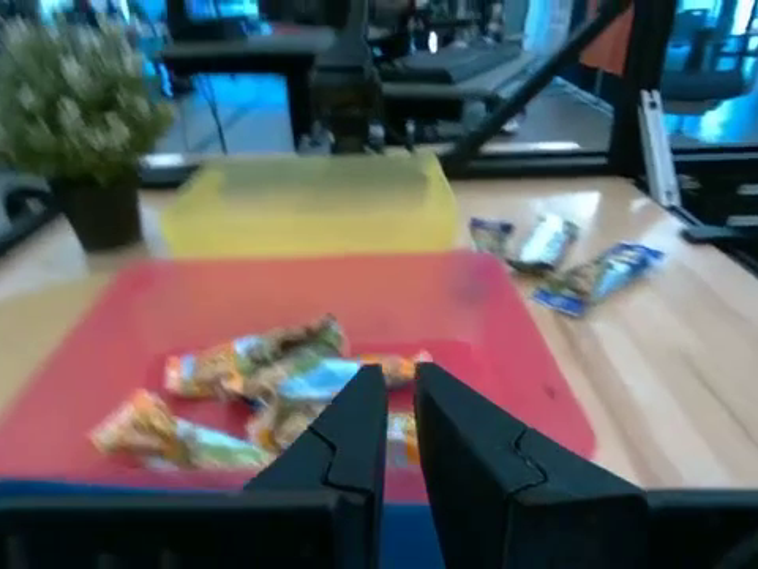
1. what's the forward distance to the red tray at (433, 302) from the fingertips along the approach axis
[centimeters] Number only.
23.9
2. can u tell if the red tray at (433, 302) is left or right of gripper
right
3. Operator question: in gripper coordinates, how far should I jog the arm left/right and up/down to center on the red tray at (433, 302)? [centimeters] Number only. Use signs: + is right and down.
4.9, 7.6
